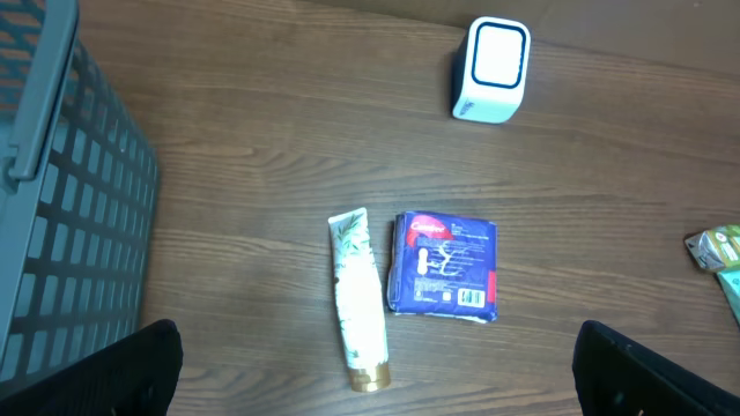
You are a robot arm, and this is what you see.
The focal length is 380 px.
Input: How long would the tube be if I held it up to a ruler, in centimeters? Round it.
Output: 21 cm.
Input: Before I do anything, I need to know how wide the tissue pack near (443, 267) is. [centimeters] Round it.
Output: 13 cm.
Input: How wide must the gripper open to fit around the tube, in centimeters? Round it.
Output: 5 cm.
Input: Tell me the distance from the camera to the tube. [centimeters] Round it.
Output: 44 cm.
Input: I'm wondering how far the tube near (359, 290) is from the tissue pack near (443, 267). [centimeters] Round it.
Output: 10 cm.
